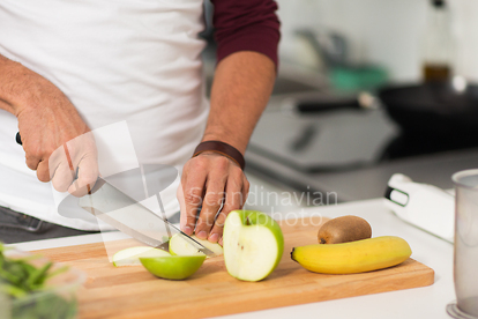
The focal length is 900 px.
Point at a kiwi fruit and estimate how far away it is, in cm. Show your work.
Location: (344, 230)
Edges: (318, 234), (371, 227)
Apparent span = sqrt((371 - 318)^2 + (234 - 227)^2) = 53 px
Physical span ≈ 6.5 cm
Distance from the camera = focal length * physical span / apparent span = 900 * 6.5 / 53 = 110.4 cm
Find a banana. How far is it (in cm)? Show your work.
Location: (353, 256)
Edges: (293, 259), (411, 251)
Apparent span = sqrt((411 - 293)^2 + (259 - 251)^2) = 118 px
Physical span ≈ 13.7 cm
Distance from the camera = focal length * physical span / apparent span = 900 * 13.7 / 118 = 104.5 cm
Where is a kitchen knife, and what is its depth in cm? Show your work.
Location: (128, 215)
Edges: (15, 139), (214, 254)
Apparent span = sqrt((214 - 15)^2 + (254 - 139)^2) = 230 px
Physical span ≈ 29.1 cm
Distance from the camera = focal length * physical span / apparent span = 900 * 29.1 / 230 = 113.9 cm
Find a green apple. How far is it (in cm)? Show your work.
Location: (252, 245)
Edges: (249, 210), (254, 281)
Apparent span = sqrt((254 - 249)^2 + (281 - 210)^2) = 71 px
Physical span ≈ 8.0 cm
Distance from the camera = focal length * physical span / apparent span = 900 * 8.0 / 71 = 101.4 cm
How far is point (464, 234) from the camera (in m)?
0.94
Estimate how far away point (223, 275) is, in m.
1.06
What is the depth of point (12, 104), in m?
1.14
